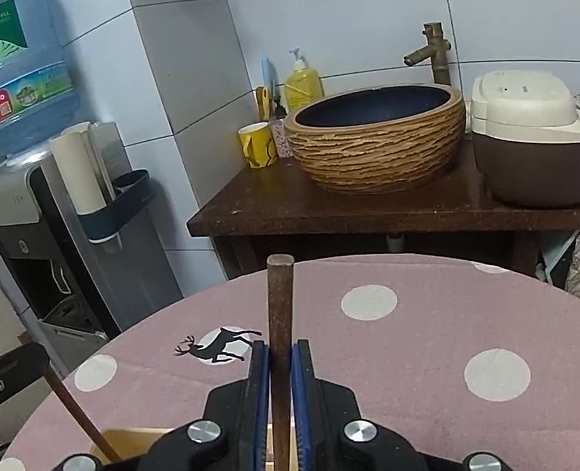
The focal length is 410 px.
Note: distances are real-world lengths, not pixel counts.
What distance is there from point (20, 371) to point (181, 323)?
40.6cm

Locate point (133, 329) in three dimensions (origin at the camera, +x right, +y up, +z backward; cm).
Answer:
(-23.3, -13.9, -55.8)

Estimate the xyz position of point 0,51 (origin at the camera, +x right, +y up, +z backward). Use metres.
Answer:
(-0.584, 0.383, -0.603)

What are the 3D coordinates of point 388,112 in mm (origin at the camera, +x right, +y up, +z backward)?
(234, 292, -912)

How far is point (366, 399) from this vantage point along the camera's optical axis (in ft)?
1.21

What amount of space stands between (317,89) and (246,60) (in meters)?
0.24

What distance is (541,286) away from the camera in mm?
433

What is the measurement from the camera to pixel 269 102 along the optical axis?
1.07 meters

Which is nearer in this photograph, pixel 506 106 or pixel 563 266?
pixel 506 106

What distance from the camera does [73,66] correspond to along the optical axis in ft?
2.69

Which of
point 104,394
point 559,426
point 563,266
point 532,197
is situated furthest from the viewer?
point 563,266

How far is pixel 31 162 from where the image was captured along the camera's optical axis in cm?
68.9

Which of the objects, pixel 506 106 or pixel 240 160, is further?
pixel 240 160

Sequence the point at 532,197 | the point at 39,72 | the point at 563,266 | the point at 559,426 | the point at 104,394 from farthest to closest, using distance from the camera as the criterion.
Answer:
the point at 39,72, the point at 563,266, the point at 532,197, the point at 104,394, the point at 559,426

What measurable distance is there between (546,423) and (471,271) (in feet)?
0.80

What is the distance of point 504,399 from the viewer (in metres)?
0.32

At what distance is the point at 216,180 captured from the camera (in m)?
0.98

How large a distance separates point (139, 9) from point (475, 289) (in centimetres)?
80.7

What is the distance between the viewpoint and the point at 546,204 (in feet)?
1.85

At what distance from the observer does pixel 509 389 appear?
0.33m

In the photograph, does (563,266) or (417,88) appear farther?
(417,88)

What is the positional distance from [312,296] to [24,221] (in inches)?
24.40

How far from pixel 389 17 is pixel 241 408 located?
104.7 cm
